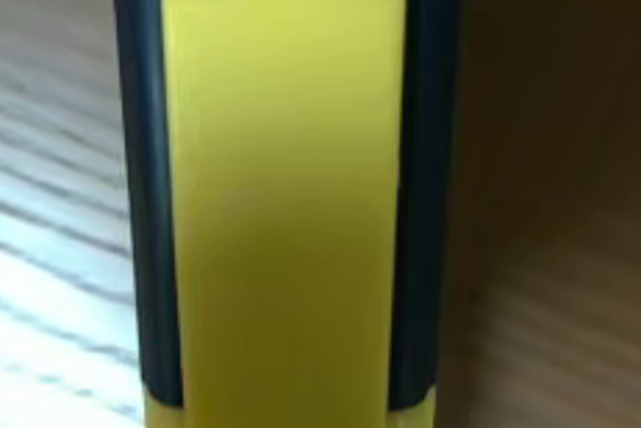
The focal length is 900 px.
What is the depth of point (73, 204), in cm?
13.1
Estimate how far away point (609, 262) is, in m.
0.131
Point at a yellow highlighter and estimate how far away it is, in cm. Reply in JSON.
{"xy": [287, 54], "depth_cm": 6.3}
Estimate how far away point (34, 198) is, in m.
0.131
